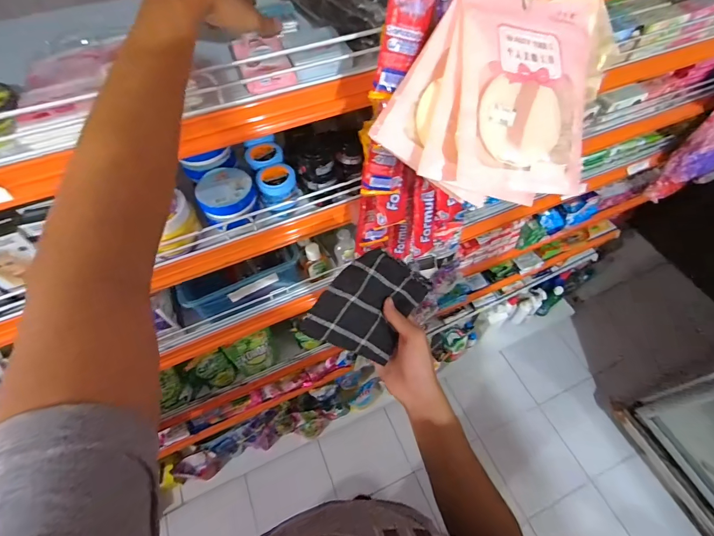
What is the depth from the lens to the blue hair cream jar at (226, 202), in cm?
50.3
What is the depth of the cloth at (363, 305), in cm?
41.8
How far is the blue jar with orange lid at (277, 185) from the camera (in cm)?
52.5
